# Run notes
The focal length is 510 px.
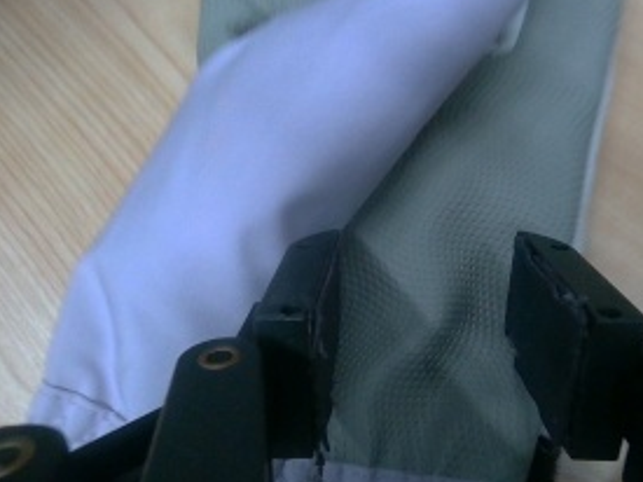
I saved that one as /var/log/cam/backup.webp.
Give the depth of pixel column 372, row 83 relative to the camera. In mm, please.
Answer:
86 mm
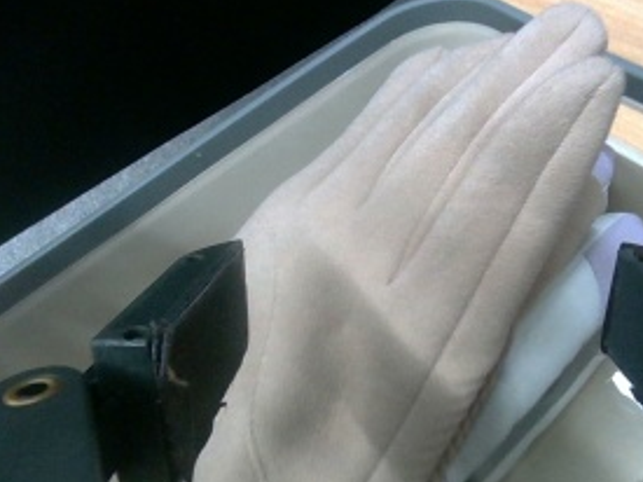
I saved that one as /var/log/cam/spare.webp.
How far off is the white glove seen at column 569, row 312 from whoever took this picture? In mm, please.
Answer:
135 mm
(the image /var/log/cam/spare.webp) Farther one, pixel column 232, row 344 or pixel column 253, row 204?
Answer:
pixel column 253, row 204
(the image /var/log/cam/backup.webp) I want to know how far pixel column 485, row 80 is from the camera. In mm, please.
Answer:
111 mm
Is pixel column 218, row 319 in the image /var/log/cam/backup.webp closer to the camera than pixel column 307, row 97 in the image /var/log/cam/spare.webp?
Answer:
yep
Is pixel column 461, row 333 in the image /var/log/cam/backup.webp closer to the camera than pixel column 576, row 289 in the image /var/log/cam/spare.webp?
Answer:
yep
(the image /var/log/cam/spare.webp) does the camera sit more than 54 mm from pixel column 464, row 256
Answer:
yep
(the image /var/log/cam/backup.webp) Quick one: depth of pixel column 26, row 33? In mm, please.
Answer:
170 mm
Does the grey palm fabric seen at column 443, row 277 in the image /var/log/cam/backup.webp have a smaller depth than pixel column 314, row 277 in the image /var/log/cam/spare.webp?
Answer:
yep
